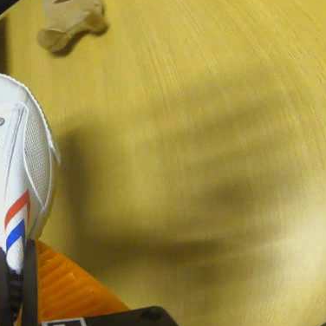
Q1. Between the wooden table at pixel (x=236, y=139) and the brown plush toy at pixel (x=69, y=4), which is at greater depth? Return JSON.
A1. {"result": "brown plush toy"}

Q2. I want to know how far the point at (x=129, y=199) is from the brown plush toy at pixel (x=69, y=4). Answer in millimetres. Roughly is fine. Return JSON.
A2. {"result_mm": 327}

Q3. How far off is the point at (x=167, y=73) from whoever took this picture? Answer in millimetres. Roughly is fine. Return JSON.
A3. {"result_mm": 326}

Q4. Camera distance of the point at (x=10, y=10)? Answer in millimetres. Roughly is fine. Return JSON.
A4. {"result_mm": 555}

